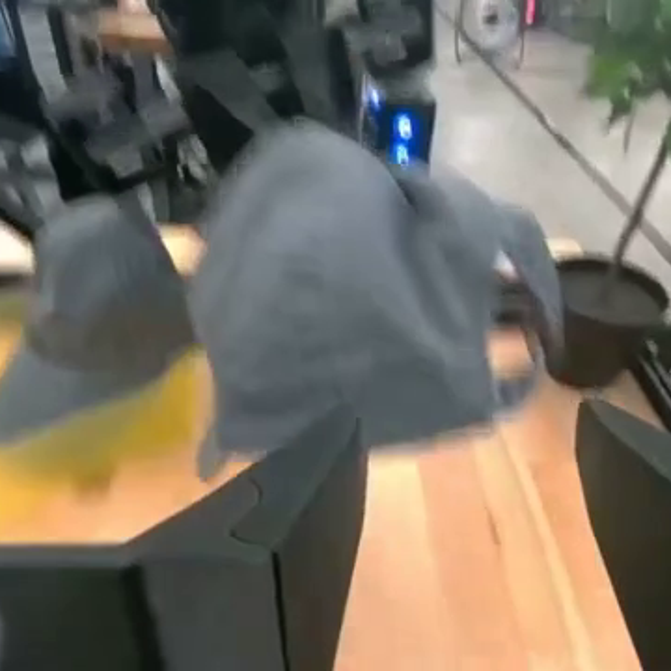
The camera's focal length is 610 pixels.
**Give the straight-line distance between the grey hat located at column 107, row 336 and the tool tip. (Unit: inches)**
approx. 15.8 inches

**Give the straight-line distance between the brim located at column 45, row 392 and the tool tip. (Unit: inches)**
approx. 16.9 inches

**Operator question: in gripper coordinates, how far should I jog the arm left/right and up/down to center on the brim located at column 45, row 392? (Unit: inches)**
left by 11.0 inches, then down by 5.5 inches

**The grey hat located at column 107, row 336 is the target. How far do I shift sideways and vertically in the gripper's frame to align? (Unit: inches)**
left by 9.2 inches, then down by 4.0 inches

